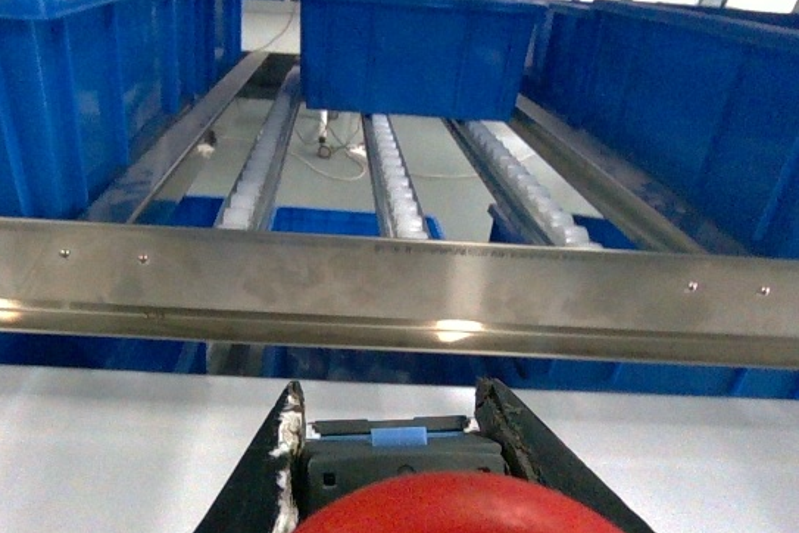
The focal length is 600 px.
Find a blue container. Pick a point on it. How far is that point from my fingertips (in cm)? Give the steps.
Where the fingertips would meet: at (393, 403), depth ≈ 10.0 cm
Blue container: at (389, 52), depth ≈ 84.3 cm
Ahead = object depth − fingertip depth = 84.3 − 10.0 = 74.3 cm
Right of the fingertips ≈ 5.8 cm
Down from the fingertips ≈ -32.7 cm
Total distance = √(ahead² + right² + down²) = √(74.3² + 5.8² + (-32.7)²) = 81.4 cm
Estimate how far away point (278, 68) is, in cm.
113.5
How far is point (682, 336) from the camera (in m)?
0.477
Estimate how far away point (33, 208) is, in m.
0.428
